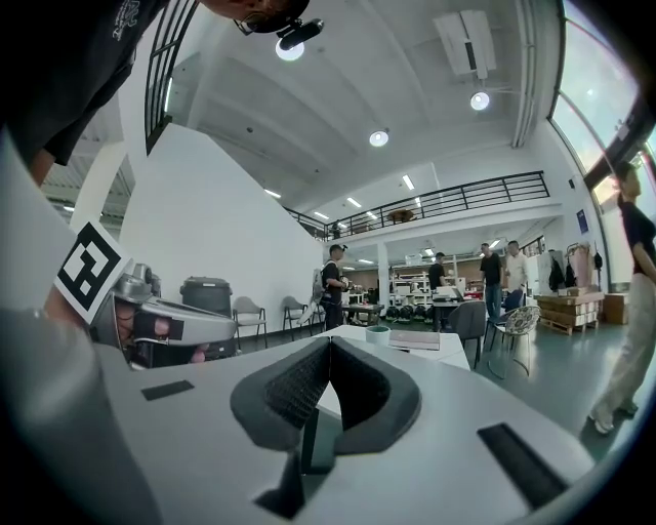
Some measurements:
* **relative depth point (392, 241) wrt the cup @ (378, 333):** 3.90 m
* **camera range to point (420, 172):** 4.83 m
* **estimated 3D distance, point (420, 172) to the cup @ (378, 333):** 6.51 m
* **camera depth of point (330, 238):** 6.18 m
